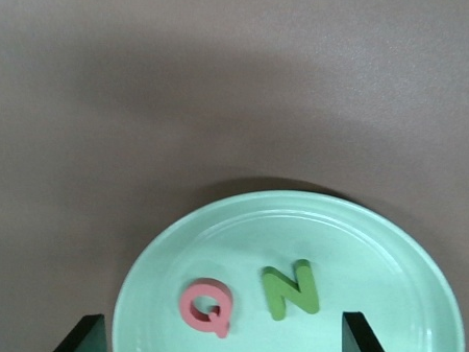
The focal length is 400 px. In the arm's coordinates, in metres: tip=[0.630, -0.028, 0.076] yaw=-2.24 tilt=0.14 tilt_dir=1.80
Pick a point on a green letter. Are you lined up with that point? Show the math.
Green letter: at (279, 286)
Going straight down, the gripper lands at: (241, 247)
Gap right in the image ~ 0.022 m
Gap up in the image ~ -0.022 m
Image right, in the arm's axes = (cos(yaw), sin(yaw)) = (cos(-2.24), sin(-2.24)) = (-0.620, -0.784)
Image up, in the arm's axes = (-sin(yaw), cos(yaw)) = (0.784, -0.620)
Move = gap right * image right + gap up * image up = 0.022 * (-0.620, -0.784) + (-0.022) * (0.784, -0.620) = (-0.031, -0.004) m
New position = tip + move = (0.630, -0.028) + (-0.031, -0.004) = (0.599, -0.032) m
Length of the move = sqrt((-0.031)**2 + (-0.004)**2) = 0.031 m
Lined up (within 0.02 m)? 0.031 >= 0.02, so no
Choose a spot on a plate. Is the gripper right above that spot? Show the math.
Plate: at (369, 267)
Going straight down, the gripper lands at: (241, 247)
Gap right in the image ~ 0.074 m
Gap up in the image ~ -0.009 m
Image right, in the arm's axes = (cos(yaw), sin(yaw)) = (cos(-2.24), sin(-2.24)) = (-0.620, -0.784)
Image up, in the arm's axes = (-sin(yaw), cos(yaw)) = (0.784, -0.620)
Move = gap right * image right + gap up * image up = 0.074 * (-0.620, -0.784) + (-0.009) * (0.784, -0.620) = (-0.053, -0.052) m
New position = tip + move = (0.630, -0.028) + (-0.053, -0.052) = (0.577, -0.080) m
Length of the move = sqrt((-0.053)**2 + (-0.052)**2) = 0.074 m
Lined up (within 0.02 m)? 0.074 >= 0.02, so no
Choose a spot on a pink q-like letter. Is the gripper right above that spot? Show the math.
Pink q-like letter: at (214, 322)
Going straight down, the gripper lands at: (241, 247)
Gap right in the image ~ -0.017 m
Gap up in the image ~ -0.048 m
Image right, in the arm's axes = (cos(yaw), sin(yaw)) = (cos(-2.24), sin(-2.24)) = (-0.620, -0.784)
Image up, in the arm's axes = (-sin(yaw), cos(yaw)) = (0.784, -0.620)
Move = gap right * image right + gap up * image up = -0.017 * (-0.620, -0.784) + (-0.048) * (0.784, -0.620) = (-0.027, 0.043) m
New position = tip + move = (0.630, -0.028) + (-0.027, 0.043) = (0.603, 0.015) m
Length of the move = sqrt((-0.027)**2 + 0.043**2) = 0.051 m
Lined up (within 0.02 m)? 0.051 >= 0.02, so no
